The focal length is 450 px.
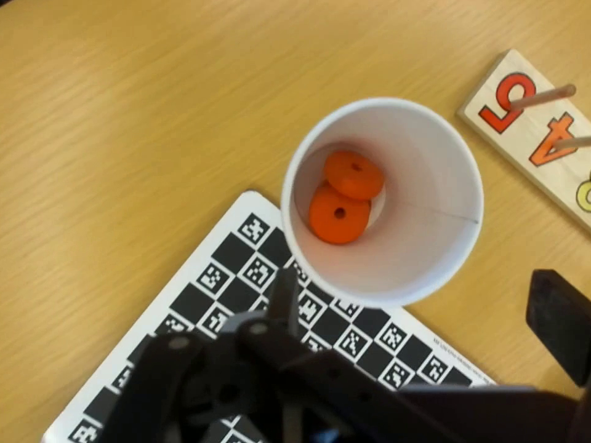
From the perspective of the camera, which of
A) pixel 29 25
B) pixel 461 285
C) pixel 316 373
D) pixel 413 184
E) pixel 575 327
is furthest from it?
pixel 461 285

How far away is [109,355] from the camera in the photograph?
0.281 metres

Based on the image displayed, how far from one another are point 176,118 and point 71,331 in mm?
148

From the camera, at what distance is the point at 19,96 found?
274 mm

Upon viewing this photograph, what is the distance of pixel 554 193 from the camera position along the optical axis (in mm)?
296

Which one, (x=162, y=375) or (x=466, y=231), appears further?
(x=466, y=231)

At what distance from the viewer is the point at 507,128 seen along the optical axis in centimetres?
28.7

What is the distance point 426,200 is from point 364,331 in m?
0.109

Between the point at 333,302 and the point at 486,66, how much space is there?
18.7 cm

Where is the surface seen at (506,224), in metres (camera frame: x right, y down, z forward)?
(0.149, 0.002, 0.308)

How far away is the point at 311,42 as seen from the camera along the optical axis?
0.928 feet

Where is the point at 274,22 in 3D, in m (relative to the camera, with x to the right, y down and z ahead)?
(-0.013, -0.122, 0.280)

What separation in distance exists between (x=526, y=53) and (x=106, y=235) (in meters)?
0.297

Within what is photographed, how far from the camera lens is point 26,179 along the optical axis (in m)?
0.280

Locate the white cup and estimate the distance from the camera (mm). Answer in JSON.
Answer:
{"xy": [427, 184], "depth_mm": 229}

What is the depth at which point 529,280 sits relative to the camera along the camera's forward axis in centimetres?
31.5

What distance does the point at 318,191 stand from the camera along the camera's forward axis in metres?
0.271

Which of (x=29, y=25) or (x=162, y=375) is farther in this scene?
(x=29, y=25)
